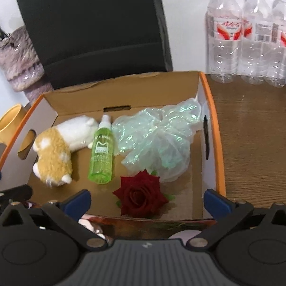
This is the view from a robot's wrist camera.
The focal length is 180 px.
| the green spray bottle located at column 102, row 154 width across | 34 millimetres |
